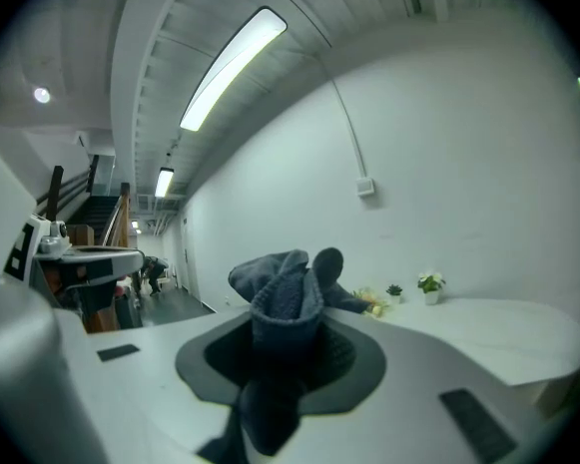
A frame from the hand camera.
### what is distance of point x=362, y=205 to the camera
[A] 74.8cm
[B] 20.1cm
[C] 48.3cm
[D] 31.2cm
[A] 74.8cm

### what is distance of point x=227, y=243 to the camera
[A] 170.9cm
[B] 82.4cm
[A] 170.9cm

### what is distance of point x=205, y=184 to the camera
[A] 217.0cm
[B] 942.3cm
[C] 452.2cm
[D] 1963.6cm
[A] 217.0cm

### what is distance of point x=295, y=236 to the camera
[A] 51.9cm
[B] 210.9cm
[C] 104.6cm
[C] 104.6cm

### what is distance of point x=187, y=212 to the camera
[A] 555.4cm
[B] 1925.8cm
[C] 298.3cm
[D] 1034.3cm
[C] 298.3cm

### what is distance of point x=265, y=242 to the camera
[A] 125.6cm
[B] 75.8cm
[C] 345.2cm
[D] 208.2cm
[A] 125.6cm

